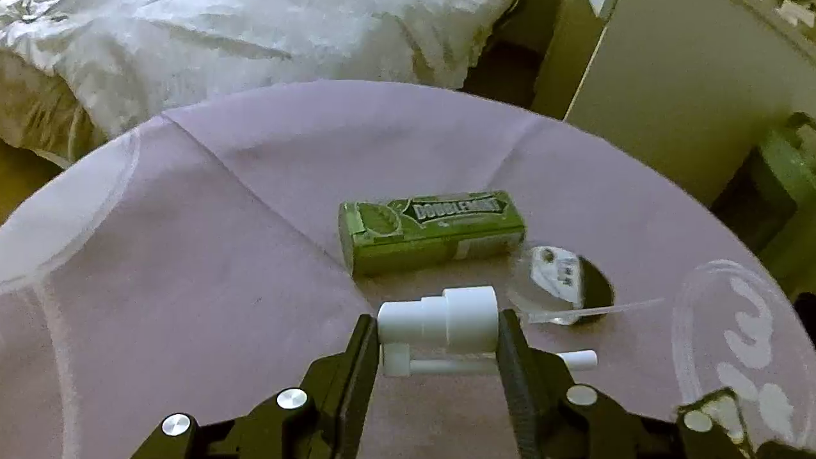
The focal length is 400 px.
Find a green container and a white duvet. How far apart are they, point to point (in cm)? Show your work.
Green container: at (419, 232), depth ≈ 16.5 cm
White duvet: at (149, 21), depth ≈ 37.8 cm
Gap in the image plane ≈ 48.3 cm
Depth gap = 37.8 - 16.5 = 21.3 cm
Distance = √(gap in the image plane² + depth gap²) = √(48.3² + 21.3²) = 52.8 cm
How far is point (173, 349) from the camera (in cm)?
11.9
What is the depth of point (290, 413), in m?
0.07
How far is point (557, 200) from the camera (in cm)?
22.4
